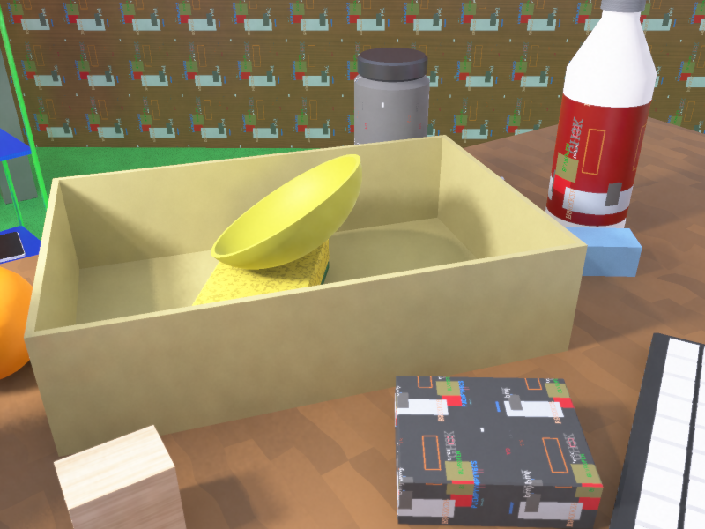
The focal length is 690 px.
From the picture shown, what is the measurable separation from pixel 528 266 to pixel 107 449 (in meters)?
0.238

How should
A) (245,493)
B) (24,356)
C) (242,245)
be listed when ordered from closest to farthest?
(245,493) < (24,356) < (242,245)

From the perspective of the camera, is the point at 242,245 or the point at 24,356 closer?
the point at 24,356

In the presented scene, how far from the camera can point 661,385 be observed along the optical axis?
37.5 centimetres

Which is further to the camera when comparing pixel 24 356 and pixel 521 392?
pixel 24 356

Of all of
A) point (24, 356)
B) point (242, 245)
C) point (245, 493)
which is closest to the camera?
point (245, 493)

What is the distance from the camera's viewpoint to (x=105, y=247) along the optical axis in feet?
1.687

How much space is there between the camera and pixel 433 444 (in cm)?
32.1

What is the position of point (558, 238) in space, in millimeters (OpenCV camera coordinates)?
(124, -16, 414)

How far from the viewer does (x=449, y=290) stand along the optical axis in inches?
14.91

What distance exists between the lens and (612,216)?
0.545 metres

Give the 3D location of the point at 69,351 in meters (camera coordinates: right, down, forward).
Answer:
(-0.135, 0.041, 0.327)

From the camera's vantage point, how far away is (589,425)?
372 mm

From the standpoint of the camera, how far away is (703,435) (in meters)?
0.341

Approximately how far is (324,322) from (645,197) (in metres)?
0.403

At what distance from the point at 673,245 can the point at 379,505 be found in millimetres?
357

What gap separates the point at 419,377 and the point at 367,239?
0.210m

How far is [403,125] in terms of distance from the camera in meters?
0.546

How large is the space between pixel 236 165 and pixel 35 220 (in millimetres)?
2372

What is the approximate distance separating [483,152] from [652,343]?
1.196ft

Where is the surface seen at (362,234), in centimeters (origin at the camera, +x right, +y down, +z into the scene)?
(0.8, -2.5, 56.4)

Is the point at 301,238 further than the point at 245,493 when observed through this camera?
Yes

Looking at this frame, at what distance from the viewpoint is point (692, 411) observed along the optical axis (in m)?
0.361
